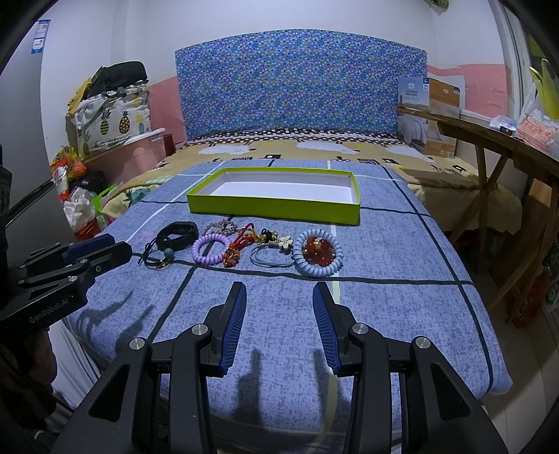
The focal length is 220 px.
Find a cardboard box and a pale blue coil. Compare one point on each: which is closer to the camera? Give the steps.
Cardboard box: at (422, 93), depth ≈ 88.4 cm
Pale blue coil: at (319, 271), depth ≈ 21.8 cm
Compare the depths: 21.8 < 88.4
Answer: pale blue coil
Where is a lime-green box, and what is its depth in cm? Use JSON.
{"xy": [261, 183], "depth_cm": 44.5}
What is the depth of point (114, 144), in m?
0.857
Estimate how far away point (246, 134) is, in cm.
142.7
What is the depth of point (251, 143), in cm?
120.8
